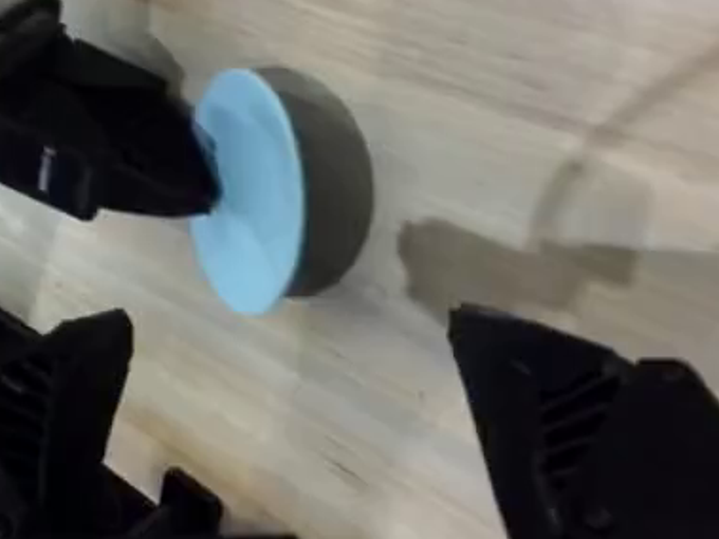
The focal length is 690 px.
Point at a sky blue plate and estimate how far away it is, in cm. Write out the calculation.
Location: (251, 232)
Edge pixels: (247, 314), (252, 71)
Span in pixels = √((252 − 247)² + (314 − 71)²) = 243 px
Physical span ≈ 11.3 cm
Distance = focal length × physical span ÷ span in pixels = 690 × 11.3 ÷ 243 = 32.1 cm
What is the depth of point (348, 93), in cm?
31.2
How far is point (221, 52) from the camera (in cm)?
34.6
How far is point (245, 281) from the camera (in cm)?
34.0
